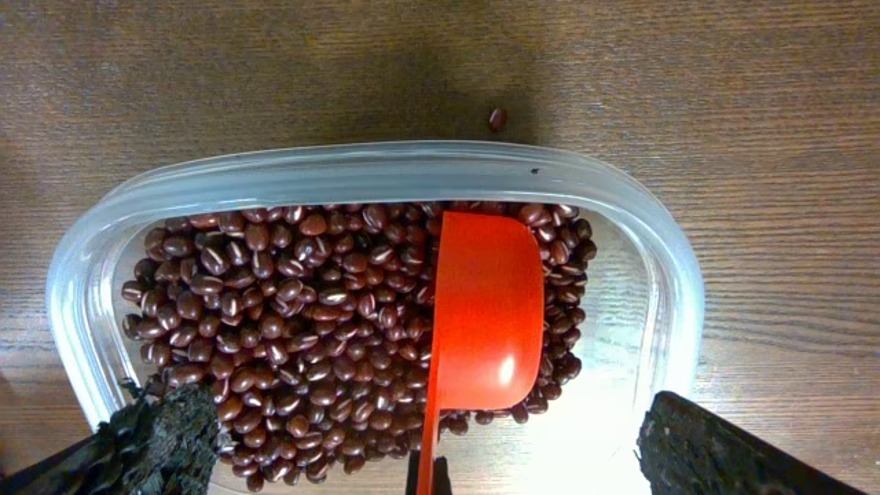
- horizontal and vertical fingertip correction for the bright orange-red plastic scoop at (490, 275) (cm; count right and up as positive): (+1.4, +1.7)
